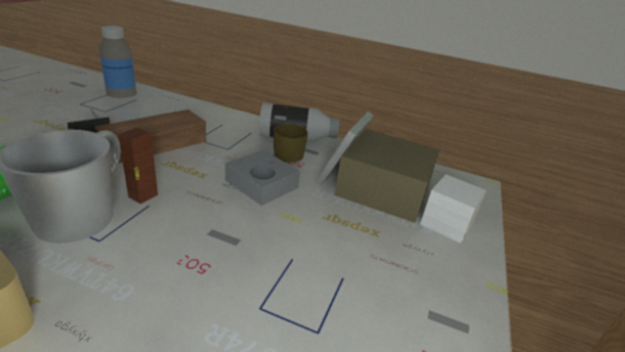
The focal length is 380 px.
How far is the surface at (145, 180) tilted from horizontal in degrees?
90 degrees.
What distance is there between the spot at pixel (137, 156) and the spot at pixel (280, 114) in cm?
22 centimeters.
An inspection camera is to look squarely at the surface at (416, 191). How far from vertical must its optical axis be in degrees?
90 degrees.
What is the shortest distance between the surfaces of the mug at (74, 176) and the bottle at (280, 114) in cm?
19 centimeters.
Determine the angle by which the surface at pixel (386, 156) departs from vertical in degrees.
90 degrees.
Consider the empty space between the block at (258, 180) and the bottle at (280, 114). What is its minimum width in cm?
7 centimeters.
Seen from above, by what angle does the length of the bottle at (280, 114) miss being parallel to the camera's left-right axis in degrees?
2 degrees.
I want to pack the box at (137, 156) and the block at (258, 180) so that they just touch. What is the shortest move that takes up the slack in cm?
8 centimeters.
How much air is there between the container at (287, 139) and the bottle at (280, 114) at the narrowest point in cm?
1 centimeter.
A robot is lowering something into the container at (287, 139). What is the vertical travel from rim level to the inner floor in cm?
3 centimeters.
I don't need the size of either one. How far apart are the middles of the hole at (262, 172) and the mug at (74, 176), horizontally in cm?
19 centimeters.
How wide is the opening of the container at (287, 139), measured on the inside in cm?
4 centimeters.
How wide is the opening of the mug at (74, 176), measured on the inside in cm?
8 centimeters.
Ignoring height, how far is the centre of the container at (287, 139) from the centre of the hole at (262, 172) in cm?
10 centimeters.
